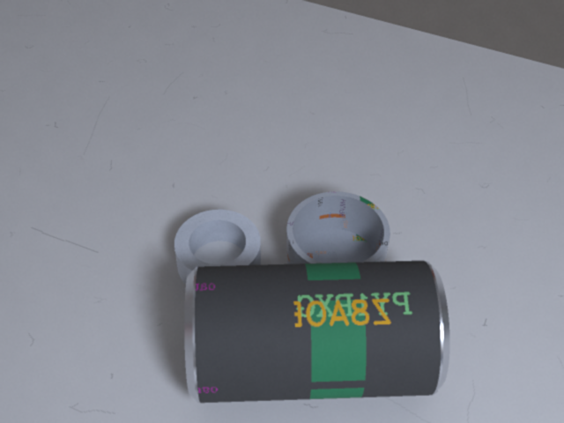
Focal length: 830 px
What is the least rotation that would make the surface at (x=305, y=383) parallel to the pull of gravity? 9°
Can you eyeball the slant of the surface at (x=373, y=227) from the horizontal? 89°
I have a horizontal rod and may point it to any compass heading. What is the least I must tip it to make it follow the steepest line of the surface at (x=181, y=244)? 0°
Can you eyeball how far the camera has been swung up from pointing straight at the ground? 41°
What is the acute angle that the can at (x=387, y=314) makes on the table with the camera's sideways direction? 2°
